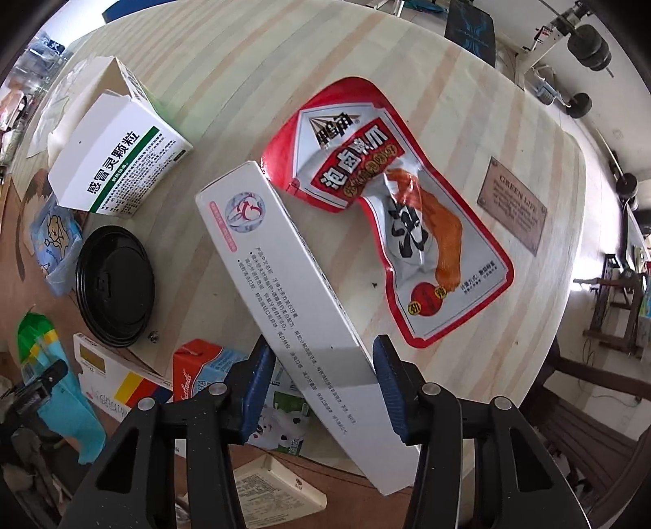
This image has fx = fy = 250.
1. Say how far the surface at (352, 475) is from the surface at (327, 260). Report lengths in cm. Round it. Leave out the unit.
20
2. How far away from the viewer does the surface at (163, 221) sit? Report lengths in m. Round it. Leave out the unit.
0.17
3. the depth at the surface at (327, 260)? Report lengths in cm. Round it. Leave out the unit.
17
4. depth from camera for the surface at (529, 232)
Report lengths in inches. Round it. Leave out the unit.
7
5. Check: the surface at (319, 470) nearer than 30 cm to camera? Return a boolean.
true
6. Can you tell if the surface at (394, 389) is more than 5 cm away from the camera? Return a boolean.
true
